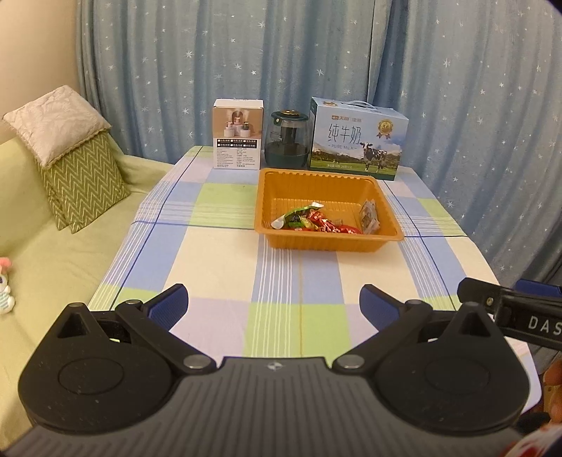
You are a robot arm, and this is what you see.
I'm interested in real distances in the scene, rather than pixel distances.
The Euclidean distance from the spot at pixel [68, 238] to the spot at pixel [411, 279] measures 126.0 cm.
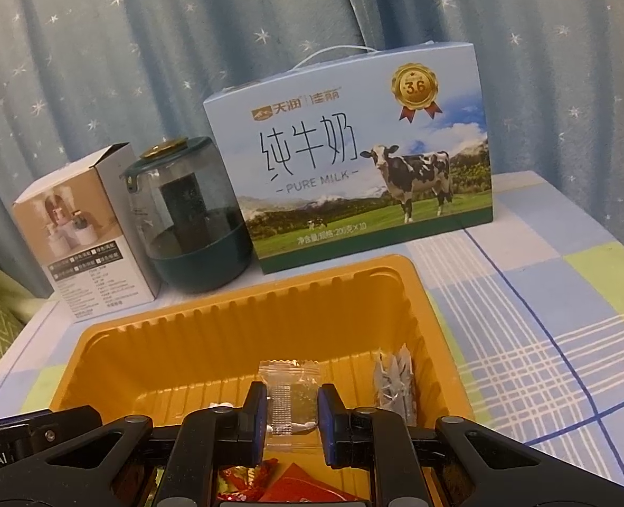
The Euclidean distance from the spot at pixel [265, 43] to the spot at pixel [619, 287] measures 63.1 cm.
